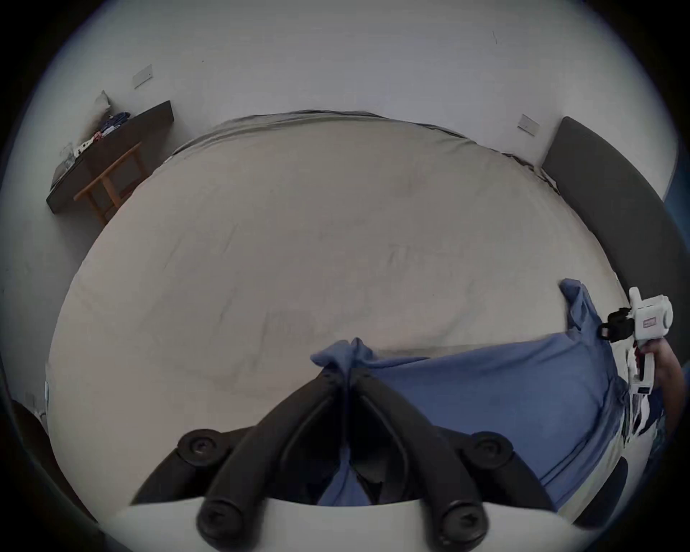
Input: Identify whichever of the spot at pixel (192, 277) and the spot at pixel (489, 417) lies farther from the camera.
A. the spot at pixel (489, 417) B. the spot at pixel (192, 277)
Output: B
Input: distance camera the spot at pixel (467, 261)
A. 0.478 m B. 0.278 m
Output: B
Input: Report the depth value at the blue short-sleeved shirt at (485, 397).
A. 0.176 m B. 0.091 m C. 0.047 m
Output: A
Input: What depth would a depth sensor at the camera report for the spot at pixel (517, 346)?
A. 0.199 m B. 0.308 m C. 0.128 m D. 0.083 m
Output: A
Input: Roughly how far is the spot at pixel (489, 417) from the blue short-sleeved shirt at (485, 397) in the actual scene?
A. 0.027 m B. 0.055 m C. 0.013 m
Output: A
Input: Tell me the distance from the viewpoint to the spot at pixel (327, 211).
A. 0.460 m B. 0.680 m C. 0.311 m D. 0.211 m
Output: C
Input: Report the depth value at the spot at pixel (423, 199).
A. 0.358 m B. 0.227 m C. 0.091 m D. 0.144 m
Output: A
